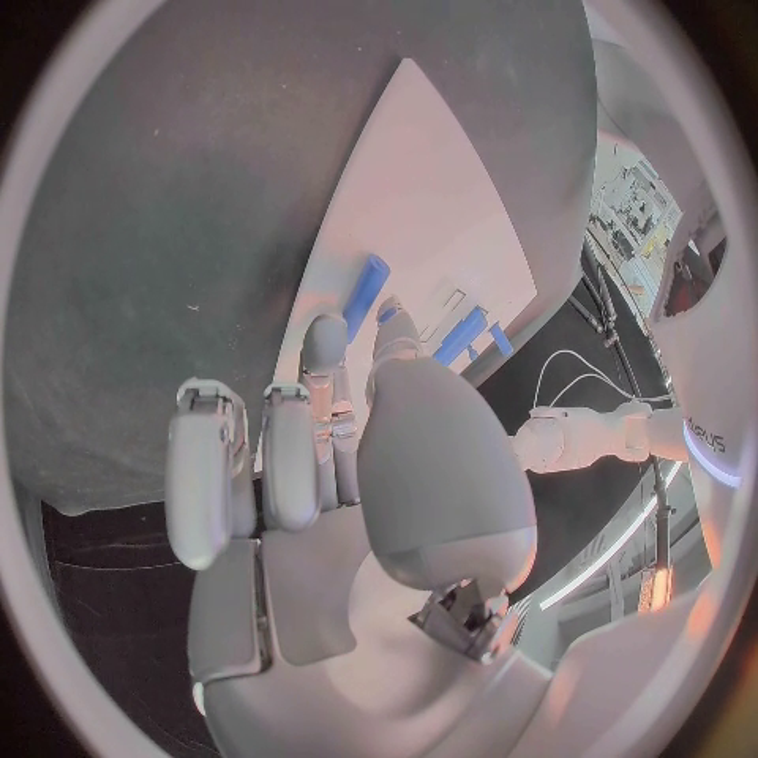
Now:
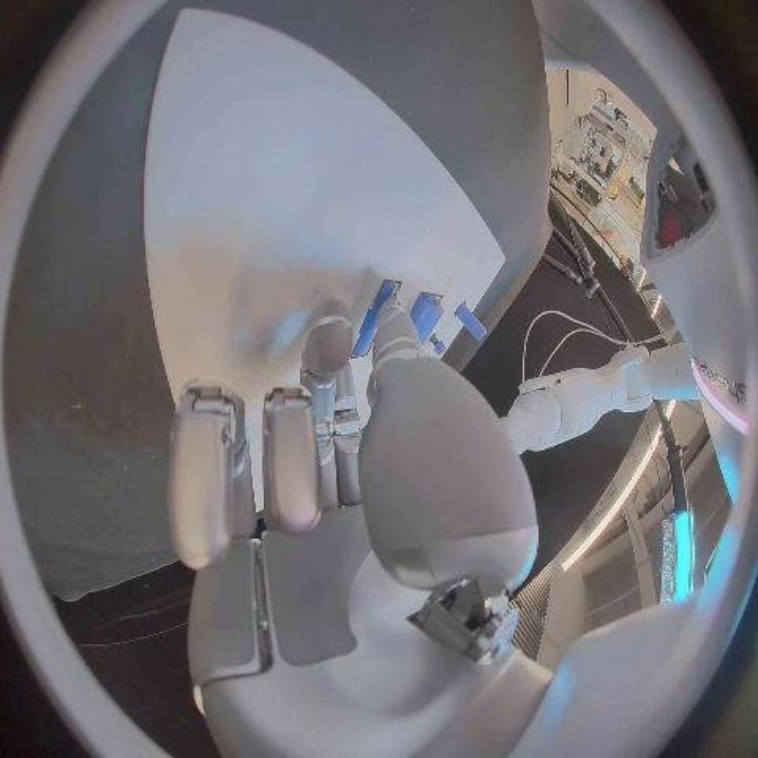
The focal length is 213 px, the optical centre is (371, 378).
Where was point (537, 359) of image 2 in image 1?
[550, 391]
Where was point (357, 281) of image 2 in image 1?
[437, 284]
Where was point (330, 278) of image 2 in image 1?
[423, 276]
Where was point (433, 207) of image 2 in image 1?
[495, 244]
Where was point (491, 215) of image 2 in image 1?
[533, 256]
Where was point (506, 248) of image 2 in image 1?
[538, 283]
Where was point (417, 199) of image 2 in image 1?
[487, 237]
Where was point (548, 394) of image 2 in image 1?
[555, 423]
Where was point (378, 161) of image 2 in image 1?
[473, 207]
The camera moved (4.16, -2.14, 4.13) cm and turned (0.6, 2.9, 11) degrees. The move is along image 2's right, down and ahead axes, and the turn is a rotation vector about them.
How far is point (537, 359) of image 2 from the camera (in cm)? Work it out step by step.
Match in image 1: (550, 391)
Lens distortion: too large to triangulate
Depth by eye: about 61.1 cm
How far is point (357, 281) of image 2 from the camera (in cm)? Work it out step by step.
Match in image 1: (437, 284)
Lens distortion: too large to triangulate
Depth by eye: about 12.5 cm
